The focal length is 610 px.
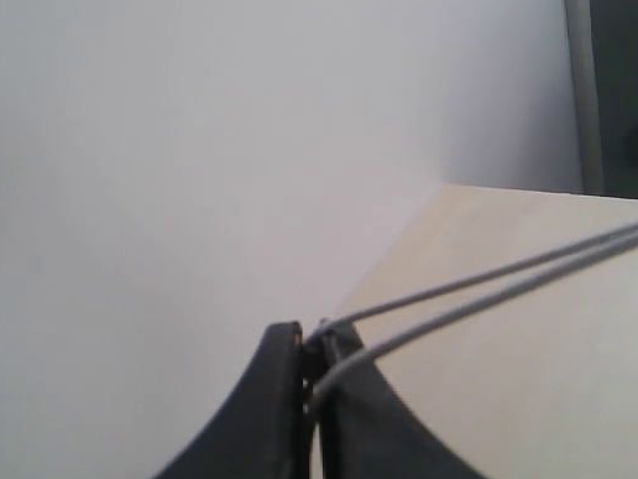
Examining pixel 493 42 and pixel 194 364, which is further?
pixel 493 42

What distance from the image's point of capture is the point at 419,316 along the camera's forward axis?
0.686 metres

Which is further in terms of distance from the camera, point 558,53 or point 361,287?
point 558,53

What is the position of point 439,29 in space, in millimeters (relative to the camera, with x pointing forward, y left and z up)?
(747, -149, 260)

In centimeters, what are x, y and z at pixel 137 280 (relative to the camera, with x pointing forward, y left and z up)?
(48.3, 14.4, -3.2)

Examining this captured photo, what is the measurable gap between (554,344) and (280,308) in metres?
0.269

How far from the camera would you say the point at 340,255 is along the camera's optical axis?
2.230 feet

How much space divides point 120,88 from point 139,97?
0.054 feet

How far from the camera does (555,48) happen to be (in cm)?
104.4

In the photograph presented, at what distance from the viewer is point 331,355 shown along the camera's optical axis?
10.2 centimetres

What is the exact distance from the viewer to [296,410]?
0.093m

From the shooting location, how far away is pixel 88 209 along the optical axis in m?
0.437

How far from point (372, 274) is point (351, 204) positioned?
0.104 m

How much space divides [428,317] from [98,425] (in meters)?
0.359

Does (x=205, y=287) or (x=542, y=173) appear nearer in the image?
(x=205, y=287)

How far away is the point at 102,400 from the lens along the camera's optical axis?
48.2cm

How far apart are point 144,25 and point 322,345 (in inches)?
15.50

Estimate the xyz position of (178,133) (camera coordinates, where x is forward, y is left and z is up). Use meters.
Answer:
(0.481, 0.112, 0.085)

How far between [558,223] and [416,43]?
0.279 m

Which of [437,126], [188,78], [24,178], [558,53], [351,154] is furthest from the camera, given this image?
[558,53]

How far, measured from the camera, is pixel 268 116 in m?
0.554

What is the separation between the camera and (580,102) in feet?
3.771

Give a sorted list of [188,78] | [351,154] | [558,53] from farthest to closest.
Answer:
1. [558,53]
2. [351,154]
3. [188,78]
